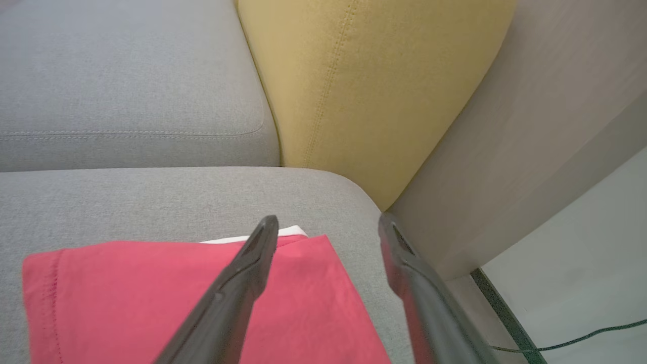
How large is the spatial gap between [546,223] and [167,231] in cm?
71.2

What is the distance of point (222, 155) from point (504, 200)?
1.585ft

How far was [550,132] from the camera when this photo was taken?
343mm

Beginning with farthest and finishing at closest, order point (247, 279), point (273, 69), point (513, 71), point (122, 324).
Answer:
point (273, 69) > point (513, 71) > point (122, 324) > point (247, 279)

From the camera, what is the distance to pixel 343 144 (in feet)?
1.394

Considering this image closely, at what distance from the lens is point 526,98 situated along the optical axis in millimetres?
362

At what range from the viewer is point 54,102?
0.339 metres

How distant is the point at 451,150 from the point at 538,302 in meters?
0.421

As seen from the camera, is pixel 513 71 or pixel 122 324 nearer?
pixel 122 324

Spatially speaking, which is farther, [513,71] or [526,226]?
[526,226]

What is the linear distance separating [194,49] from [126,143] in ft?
1.040

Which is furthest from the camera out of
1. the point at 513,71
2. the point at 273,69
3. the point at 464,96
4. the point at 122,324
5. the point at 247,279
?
the point at 273,69

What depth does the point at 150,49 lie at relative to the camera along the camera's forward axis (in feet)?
1.592

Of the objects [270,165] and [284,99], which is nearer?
[284,99]

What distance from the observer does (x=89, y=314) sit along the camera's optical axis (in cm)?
12.9

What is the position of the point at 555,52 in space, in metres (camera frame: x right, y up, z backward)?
(0.321, 0.207, -0.326)

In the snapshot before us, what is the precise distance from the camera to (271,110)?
518 mm

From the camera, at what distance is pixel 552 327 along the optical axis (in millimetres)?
535

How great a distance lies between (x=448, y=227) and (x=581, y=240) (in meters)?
0.270

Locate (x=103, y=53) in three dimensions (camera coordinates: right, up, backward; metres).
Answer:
(-0.401, 0.271, -0.432)

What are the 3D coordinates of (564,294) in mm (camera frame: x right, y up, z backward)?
(521, -200, -515)

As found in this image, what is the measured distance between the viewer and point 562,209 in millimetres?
508
